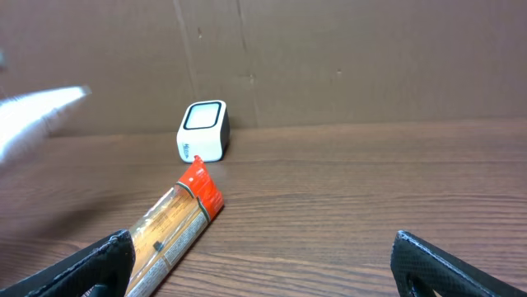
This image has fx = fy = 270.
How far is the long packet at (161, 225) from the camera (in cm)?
32.1
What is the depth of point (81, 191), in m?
0.505
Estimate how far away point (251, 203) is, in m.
0.403
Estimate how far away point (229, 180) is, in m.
0.468
